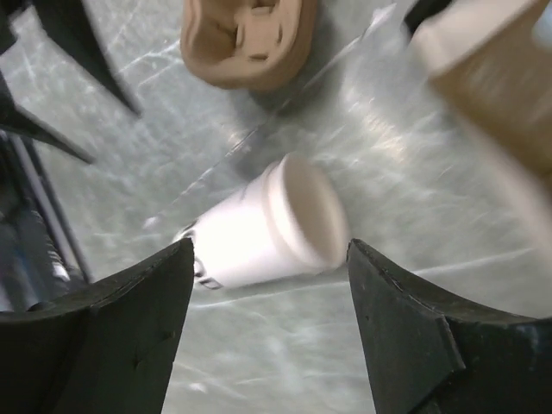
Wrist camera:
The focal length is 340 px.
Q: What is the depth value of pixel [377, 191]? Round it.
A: Approximately 11 in
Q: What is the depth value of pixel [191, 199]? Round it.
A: Approximately 14 in
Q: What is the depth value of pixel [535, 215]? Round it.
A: Approximately 9 in
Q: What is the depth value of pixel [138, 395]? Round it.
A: Approximately 4 in
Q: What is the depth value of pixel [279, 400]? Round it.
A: Approximately 12 in
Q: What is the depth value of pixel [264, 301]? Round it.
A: Approximately 12 in
